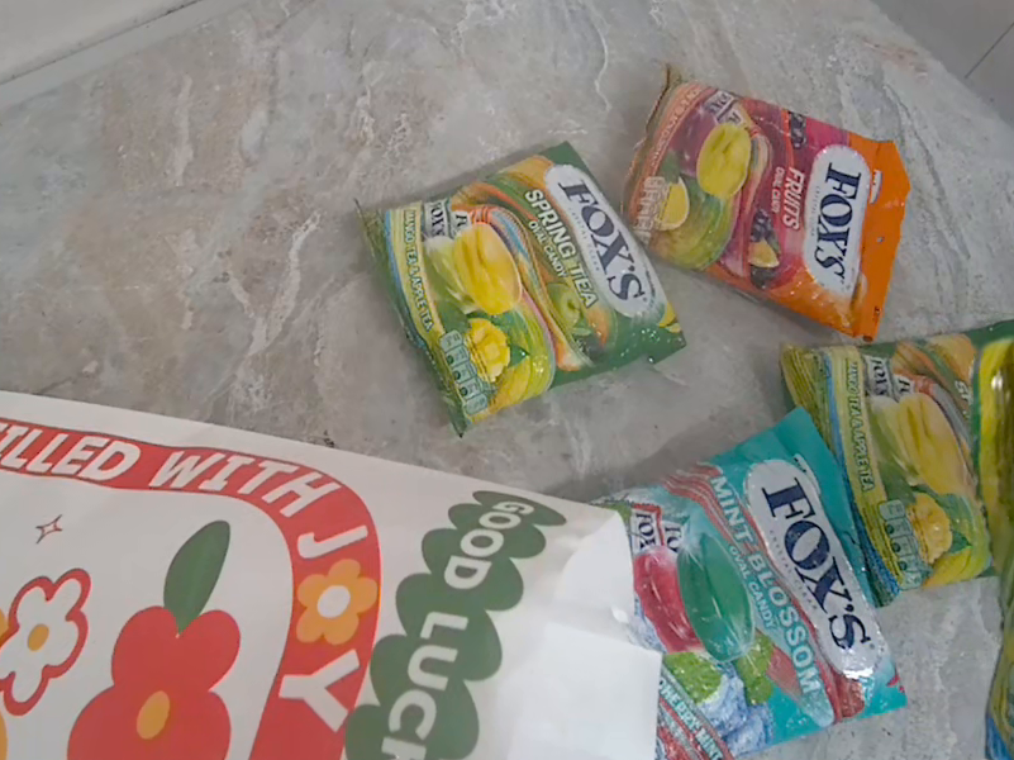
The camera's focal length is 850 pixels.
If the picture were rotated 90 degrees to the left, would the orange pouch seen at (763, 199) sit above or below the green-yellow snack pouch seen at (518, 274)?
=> above
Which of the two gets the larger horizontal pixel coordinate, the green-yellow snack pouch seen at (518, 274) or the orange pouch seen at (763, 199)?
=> the orange pouch
